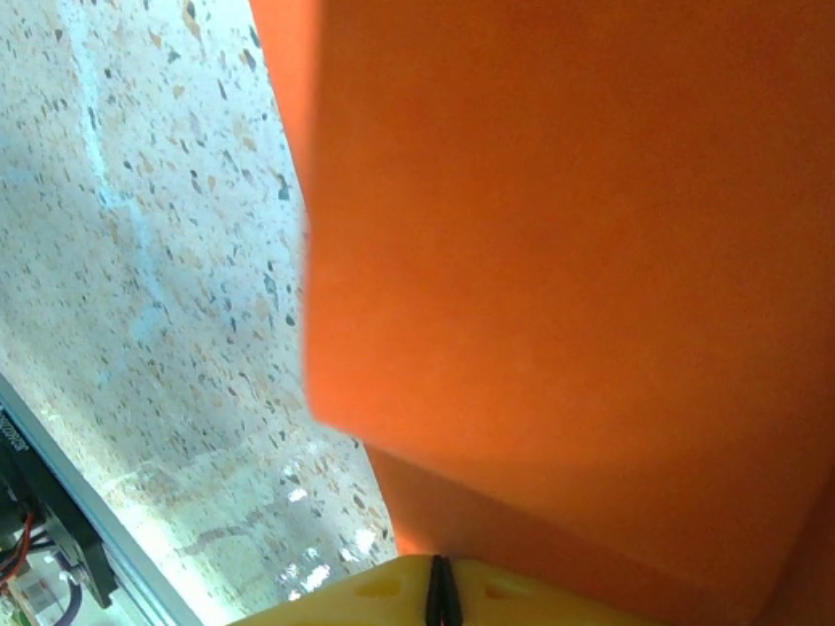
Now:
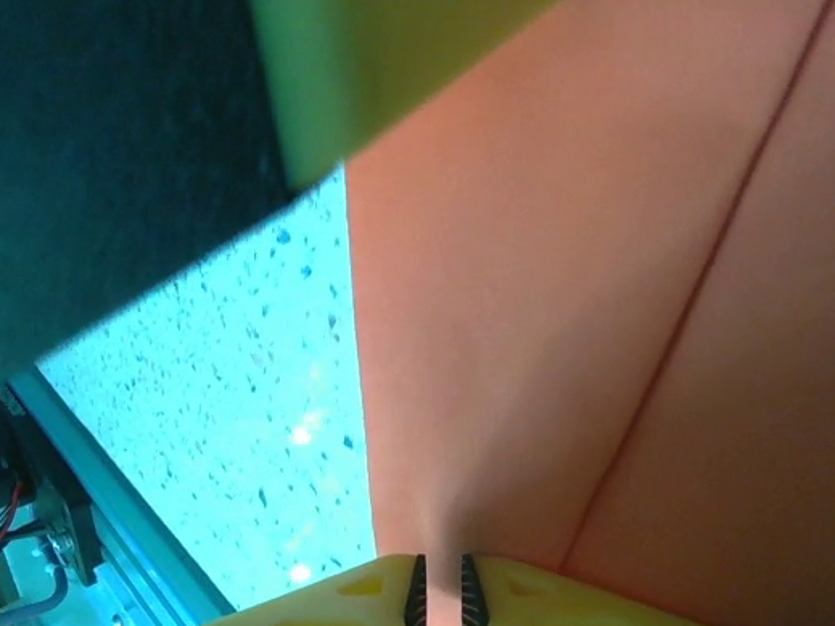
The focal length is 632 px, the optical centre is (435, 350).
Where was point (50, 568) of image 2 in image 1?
[64, 576]
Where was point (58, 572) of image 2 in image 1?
[72, 582]
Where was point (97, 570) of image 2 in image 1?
[112, 595]
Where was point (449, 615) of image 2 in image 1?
out of view
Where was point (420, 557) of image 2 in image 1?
on the gripper
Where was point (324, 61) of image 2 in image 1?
out of view
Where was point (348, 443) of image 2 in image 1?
out of view
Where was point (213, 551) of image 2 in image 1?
out of view
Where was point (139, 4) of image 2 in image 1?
out of view
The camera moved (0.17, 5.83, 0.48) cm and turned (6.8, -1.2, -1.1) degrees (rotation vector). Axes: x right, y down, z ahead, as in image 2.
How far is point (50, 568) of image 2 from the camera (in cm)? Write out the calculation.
Same point in image 1: (64, 576)
Lens distortion: small
With the camera's turn undone = (64, 576) rotated by (-6.8, 1.2, 1.1) degrees = (58, 654)
Disparity in y = 654 - 568 = 86 px
Pixels from centre = 654 - 350 = 304 px
Depth = (focal length * move down - pixels from centre * move ahead) / disparity = (632 * 5.83 - 304 * 0.48) / 86 = (3684.56 - 145.92) / 86 = 3538.64 / 86 = 41.1 cm
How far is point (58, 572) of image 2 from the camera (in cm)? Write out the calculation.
Same point in image 1: (72, 582)
Lens distortion: small
With the camera's turn undone = (72, 582) rotated by (-6.8, 1.2, 1.1) degrees = (66, 661)
Disparity in y = 661 - 572 = 89 px
Pixels from centre = 661 - 350 = 311 px
Depth = (focal length * move down - pixels from centre * move ahead) / disparity = (632 * 5.83 - 311 * 0.48) / 89 = (3684.56 - 149.28) / 89 = 3535.28 / 89 = 39.7 cm
